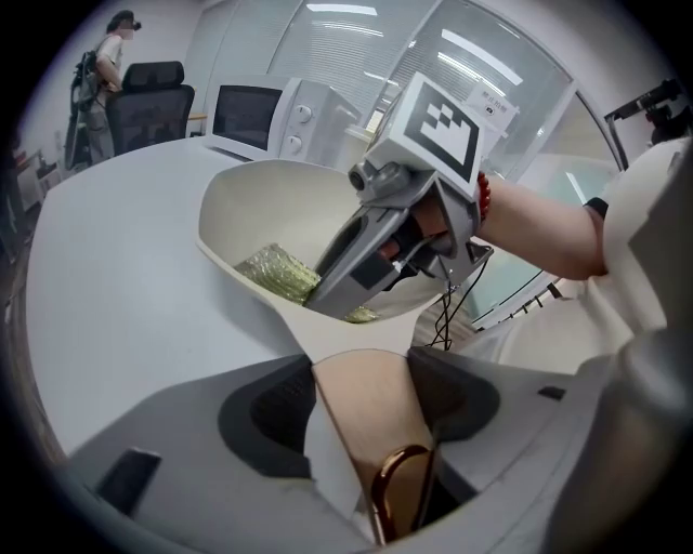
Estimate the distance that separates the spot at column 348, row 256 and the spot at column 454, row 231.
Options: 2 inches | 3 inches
3 inches
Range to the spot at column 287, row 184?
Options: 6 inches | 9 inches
9 inches
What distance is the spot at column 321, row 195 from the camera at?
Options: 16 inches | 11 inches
11 inches
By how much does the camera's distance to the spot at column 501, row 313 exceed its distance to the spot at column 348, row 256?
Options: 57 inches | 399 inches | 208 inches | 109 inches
57 inches
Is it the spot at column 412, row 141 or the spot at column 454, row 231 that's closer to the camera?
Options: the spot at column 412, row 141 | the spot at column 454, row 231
the spot at column 412, row 141
